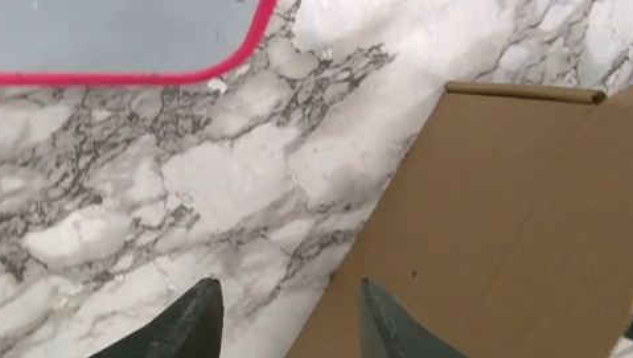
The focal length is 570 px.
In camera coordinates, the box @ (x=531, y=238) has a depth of 22.0cm.
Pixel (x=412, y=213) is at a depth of 27.5cm.
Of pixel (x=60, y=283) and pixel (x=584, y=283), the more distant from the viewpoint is pixel (x=60, y=283).
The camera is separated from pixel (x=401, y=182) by 29.3cm.
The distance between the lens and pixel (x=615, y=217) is 20.0cm.
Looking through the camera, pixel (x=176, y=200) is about 24.6cm away.
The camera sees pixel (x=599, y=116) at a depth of 22.5cm.
